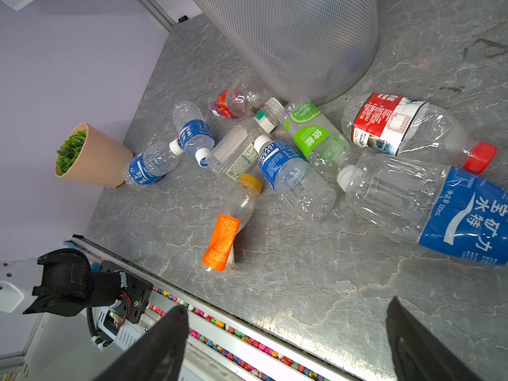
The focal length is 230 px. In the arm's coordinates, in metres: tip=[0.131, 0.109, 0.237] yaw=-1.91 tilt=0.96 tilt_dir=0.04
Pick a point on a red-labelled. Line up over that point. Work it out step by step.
Red-labelled: pixel (393, 123)
Where the gripper would land: (372, 298)
Error right in the image ≈ 0.059 m
Error up in the image ≈ 0.183 m
Image right, in the arm's axes = (cos(yaw), sin(yaw)) = (cos(-1.91), sin(-1.91)) = (-0.333, -0.943)
Image up, in the arm's axes = (-sin(yaw), cos(yaw)) = (0.943, -0.333)
Move = error right × image right + error up × image up = 0.059 × (-0.333, -0.943) + 0.183 × (0.943, -0.333) = (0.153, -0.117) m
Target = tip + move = (0.131, 0.109) + (0.153, -0.117) = (0.284, -0.008) m
Distance to move = √(0.153² + (-0.117)²) = 0.193 m
Lined up before the move (within 0.02 m)? 0.193 ≥ 0.02, so no
